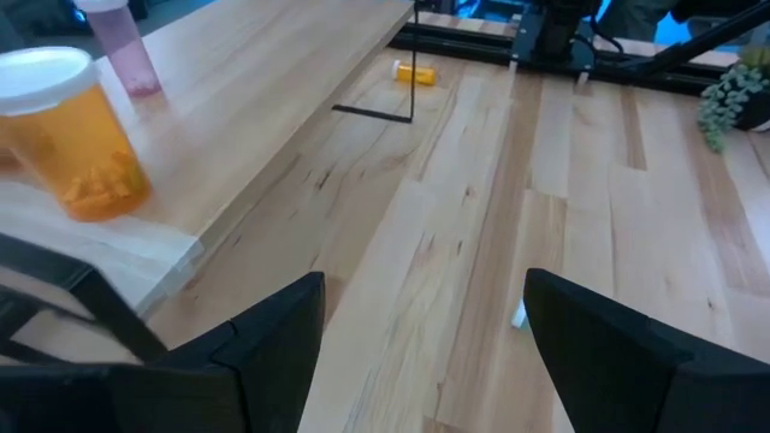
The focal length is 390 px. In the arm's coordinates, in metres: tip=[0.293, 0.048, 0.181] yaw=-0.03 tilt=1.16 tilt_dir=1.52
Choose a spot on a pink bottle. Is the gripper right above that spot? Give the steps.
Pink bottle: at (129, 72)
Going straight down, the gripper lands: below the image
Gap right in the image ≈ -0.181 m
Gap up in the image ≈ 0.185 m
Image right, in the arm's axes = (cos(yaw), sin(yaw)) = (cos(-0.03), sin(-0.03)) = (1.000, -0.030)
Image up, in the arm's axes = (-sin(yaw), cos(yaw)) = (0.030, 1.000)
Move = gap right × image right + gap up × image up = -0.181 × (1.000, -0.030) + 0.185 × (0.030, 1.000) = (-0.175, 0.190) m
Goal = tip + move = (0.293, 0.048) + (-0.175, 0.190) = (0.118, 0.238) m
Distance to move = √((-0.175)² + 0.190²) = 0.258 m
Lined up (within 0.02 m)? 0.258 ≥ 0.02, so no
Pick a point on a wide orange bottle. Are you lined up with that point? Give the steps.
Wide orange bottle: at (70, 144)
Going straight down, the gripper lands: below the image
Gap right in the image ≈ -0.139 m
Gap up in the image ≈ 0.068 m
Image right, in the arm's axes = (cos(yaw), sin(yaw)) = (cos(-0.03), sin(-0.03)) = (1.000, -0.030)
Image up, in the arm's axes = (-sin(yaw), cos(yaw)) = (0.030, 1.000)
Move = gap right × image right + gap up × image up = -0.139 × (1.000, -0.030) + 0.068 × (0.030, 1.000) = (-0.137, 0.072) m
Goal = tip + move = (0.293, 0.048) + (-0.137, 0.072) = (0.156, 0.120) m
Distance to move = √((-0.137)² + 0.072²) = 0.155 m
Lined up (within 0.02 m)? 0.155 ≥ 0.02, so no
